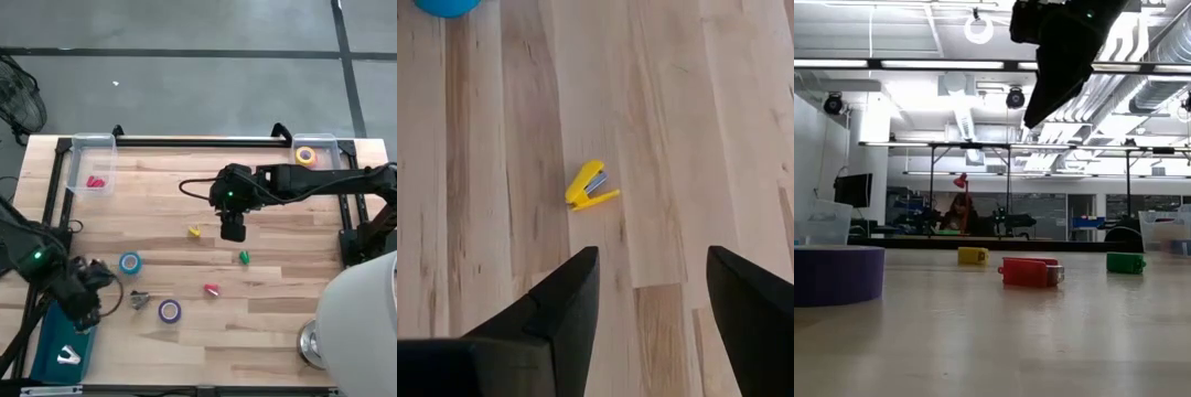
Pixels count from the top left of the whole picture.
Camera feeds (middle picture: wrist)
Input: How far left or right of the fingertips is the yellow stapler at x=591, y=186? Tell me briefly.
Output: Close to 3.6 cm to the left.
Input: Looking down the gripper's axis, how far ahead of the tips is the yellow stapler at x=591, y=186? Tell me briefly.
Output: 16.2 cm or so.
